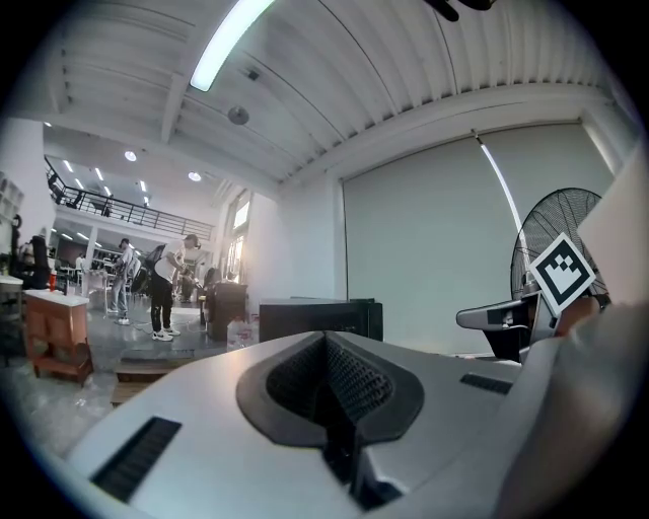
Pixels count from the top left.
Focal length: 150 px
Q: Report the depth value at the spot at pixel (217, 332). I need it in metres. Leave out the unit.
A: 1.95
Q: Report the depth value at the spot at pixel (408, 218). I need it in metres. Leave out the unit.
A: 1.49
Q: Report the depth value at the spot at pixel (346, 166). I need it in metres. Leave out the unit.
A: 1.95
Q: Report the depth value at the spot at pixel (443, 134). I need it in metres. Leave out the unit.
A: 1.18
